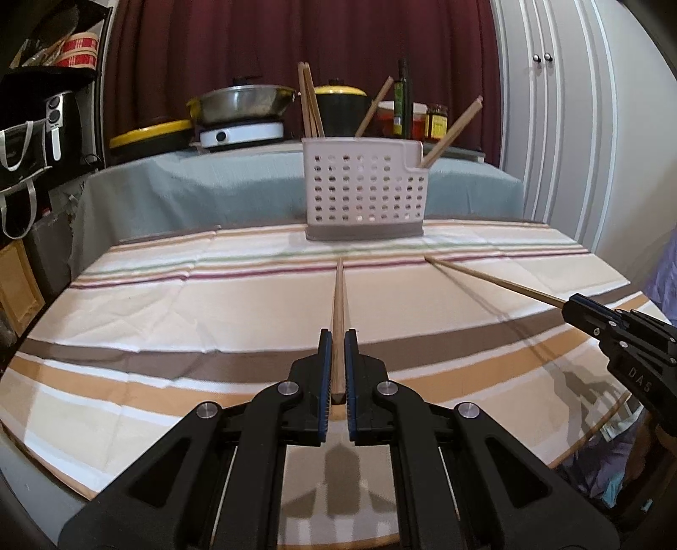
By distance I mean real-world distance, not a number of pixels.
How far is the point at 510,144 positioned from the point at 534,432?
4.144 feet

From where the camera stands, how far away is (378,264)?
1.050 ft

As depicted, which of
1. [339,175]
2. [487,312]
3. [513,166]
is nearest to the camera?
[487,312]

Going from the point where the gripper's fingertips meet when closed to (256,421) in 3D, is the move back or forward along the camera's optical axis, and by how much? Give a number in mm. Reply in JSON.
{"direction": "back", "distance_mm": 72}

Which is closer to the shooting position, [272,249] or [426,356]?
[426,356]

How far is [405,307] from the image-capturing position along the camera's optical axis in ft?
0.799

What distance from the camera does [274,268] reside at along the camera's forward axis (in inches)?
12.22

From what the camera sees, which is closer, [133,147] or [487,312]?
[487,312]

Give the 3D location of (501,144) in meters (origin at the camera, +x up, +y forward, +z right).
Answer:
(0.612, 0.950, 0.769)

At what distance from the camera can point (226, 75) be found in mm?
792

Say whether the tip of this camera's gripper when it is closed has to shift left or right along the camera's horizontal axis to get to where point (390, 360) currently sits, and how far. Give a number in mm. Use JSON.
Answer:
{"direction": "right", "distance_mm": 39}

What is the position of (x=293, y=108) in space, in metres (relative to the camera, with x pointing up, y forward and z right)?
(0.535, 0.717, -0.150)

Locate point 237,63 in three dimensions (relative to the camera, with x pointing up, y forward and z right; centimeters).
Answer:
(88.8, 77.2, -43.1)

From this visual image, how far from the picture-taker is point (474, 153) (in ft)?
2.068

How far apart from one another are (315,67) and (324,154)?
0.881m

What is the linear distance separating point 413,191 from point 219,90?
1.759 ft

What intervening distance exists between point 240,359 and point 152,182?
22.62 inches

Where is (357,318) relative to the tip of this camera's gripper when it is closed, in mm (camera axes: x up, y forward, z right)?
(-5, 100, 17)

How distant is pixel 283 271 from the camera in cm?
30.3

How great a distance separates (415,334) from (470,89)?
3.643ft

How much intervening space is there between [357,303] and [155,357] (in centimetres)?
19.5

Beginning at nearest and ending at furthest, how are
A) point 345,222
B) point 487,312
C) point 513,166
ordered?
point 487,312, point 345,222, point 513,166

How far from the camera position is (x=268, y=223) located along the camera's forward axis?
459mm

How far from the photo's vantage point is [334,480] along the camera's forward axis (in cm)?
10.9

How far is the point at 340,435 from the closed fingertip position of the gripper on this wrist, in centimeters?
6.2

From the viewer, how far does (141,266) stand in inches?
12.54

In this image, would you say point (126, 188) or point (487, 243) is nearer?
point (487, 243)
